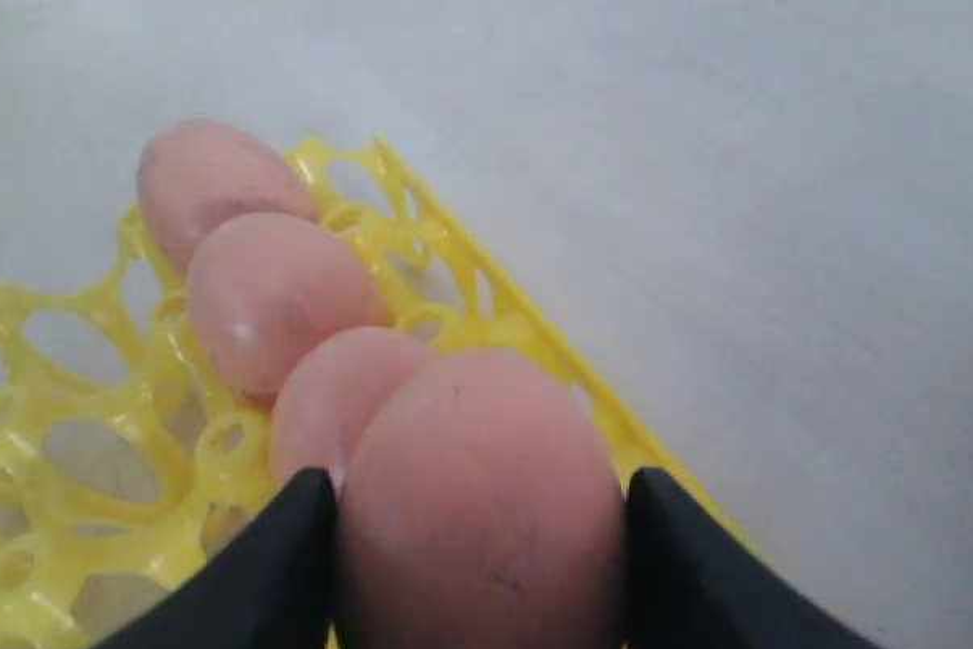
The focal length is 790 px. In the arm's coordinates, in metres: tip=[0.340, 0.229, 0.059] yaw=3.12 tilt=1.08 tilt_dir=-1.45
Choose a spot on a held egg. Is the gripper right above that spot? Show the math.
Held egg: at (483, 557)
Spot straight below the gripper: (484, 525)
Error right in the picture: about 0.005 m
Error up in the picture: about -0.015 m
Picture right, in the arm's axes = (cos(yaw), sin(yaw)) = (cos(3.12), sin(3.12)) = (-1.000, 0.022)
Picture up, in the arm's axes = (-sin(yaw), cos(yaw)) = (-0.022, -1.000)
Move = error right * picture right + error up * picture up = 0.005 * (-1.000, 0.022) + (-0.015) * (-0.022, -1.000) = (-0.005, 0.015) m
Target = tip + move = (0.340, 0.229) + (-0.005, 0.015) = (0.335, 0.244) m
Length of the move = sqrt((-0.005)^2 + 0.015^2) = 0.016 m
Lined up (within 0.02 m)? 0.016 < 0.02, so yes
